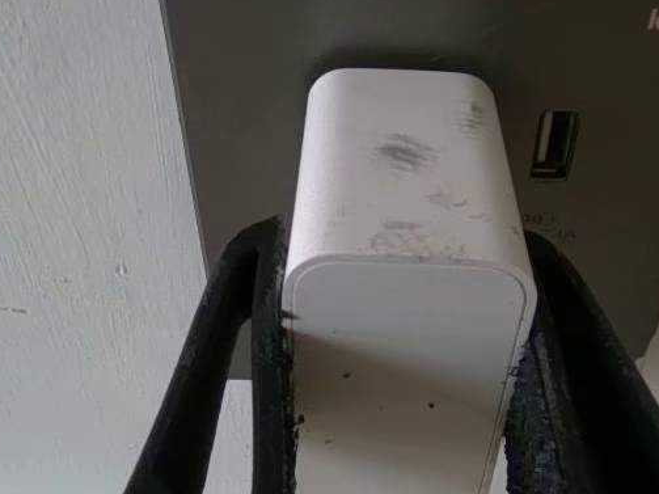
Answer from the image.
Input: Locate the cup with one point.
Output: Cup not visible
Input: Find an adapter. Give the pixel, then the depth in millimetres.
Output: (409, 249), 102 millimetres
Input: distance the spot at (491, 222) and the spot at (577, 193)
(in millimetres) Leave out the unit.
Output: 46
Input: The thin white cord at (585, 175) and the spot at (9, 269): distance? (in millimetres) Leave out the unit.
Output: Not in the image
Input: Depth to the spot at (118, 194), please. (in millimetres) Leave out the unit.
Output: 165
